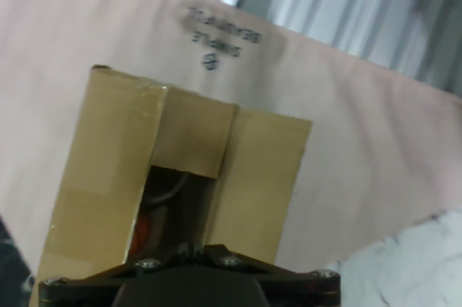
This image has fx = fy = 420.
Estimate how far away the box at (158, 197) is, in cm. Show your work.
True span ≈ 15.1 cm
Edge pixels: (64, 172), (282, 230)
Span in the image = sqrt((282 - 64)^2 + (230 - 172)^2) = 226 px
Distance = focal length * true span / span in the image = 420 * 15.1 / 226 = 28.1 cm
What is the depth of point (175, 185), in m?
0.383
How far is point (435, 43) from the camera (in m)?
0.509
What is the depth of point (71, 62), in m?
0.420
